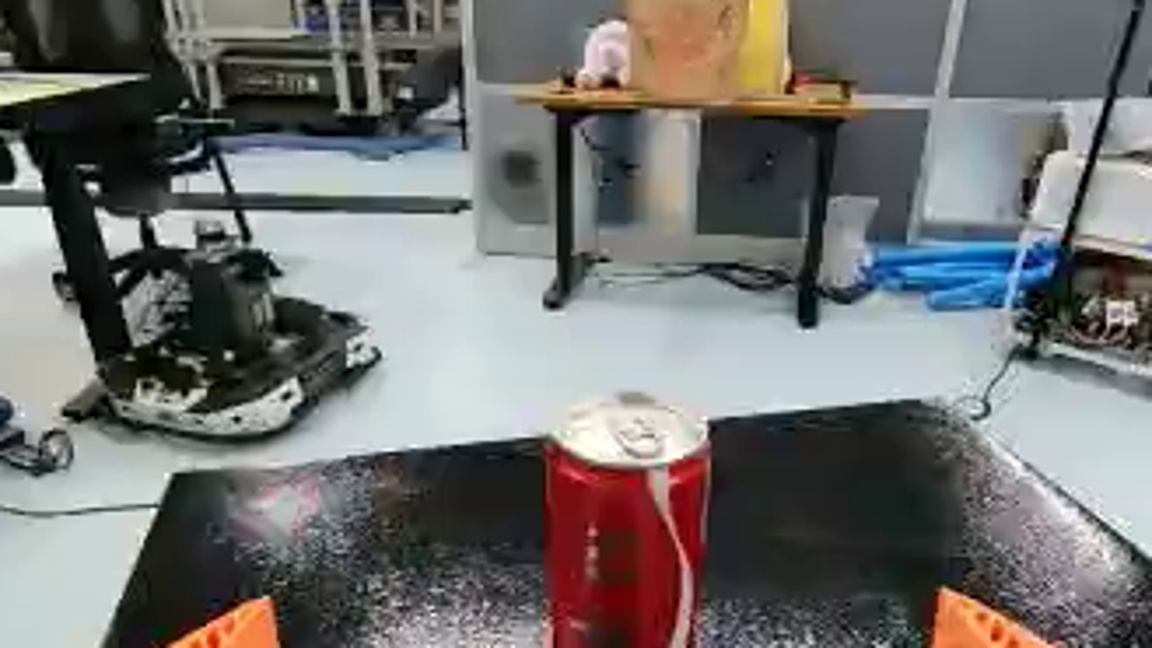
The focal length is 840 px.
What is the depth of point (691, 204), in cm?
319.9
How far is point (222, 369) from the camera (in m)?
2.087
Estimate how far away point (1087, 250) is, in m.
2.498
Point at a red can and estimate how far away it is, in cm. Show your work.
Location: (628, 457)
Edges: (547, 544), (702, 544)
Apparent size = 702 - 547 = 155 px
Real size: about 5.3 cm
Depth = focal length * real size / apparent size = 840 * 5.3 / 155 = 28.7 cm
